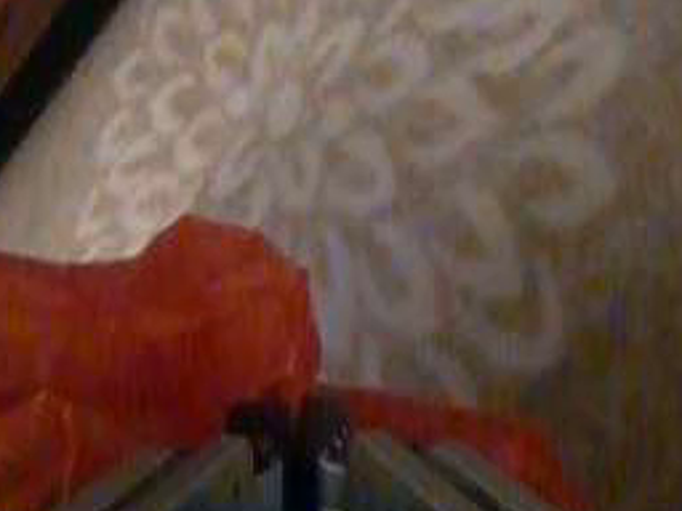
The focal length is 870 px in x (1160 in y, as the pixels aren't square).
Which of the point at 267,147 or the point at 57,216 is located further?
the point at 57,216

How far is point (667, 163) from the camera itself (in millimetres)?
381

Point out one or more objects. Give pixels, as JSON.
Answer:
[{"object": "garbage bag", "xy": [86, 363]}]

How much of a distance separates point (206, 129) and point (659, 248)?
0.329m

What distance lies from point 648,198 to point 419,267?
0.115 metres

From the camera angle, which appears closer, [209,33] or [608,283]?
[608,283]

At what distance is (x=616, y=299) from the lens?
38.1 cm

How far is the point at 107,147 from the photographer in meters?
0.686

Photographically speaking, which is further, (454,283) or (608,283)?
(454,283)

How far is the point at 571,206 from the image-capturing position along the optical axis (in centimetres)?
40.6

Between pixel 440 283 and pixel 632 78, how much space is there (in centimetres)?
11.4

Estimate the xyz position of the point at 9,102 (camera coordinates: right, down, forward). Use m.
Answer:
(-0.333, -0.114, 0.830)

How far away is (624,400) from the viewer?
1.205 feet

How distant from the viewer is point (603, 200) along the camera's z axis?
1.298ft

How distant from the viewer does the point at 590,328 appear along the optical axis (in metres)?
0.384

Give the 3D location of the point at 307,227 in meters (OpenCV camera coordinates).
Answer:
(-0.021, -0.013, 0.511)

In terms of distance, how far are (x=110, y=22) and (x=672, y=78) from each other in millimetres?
500

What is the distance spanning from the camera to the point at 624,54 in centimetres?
40.8
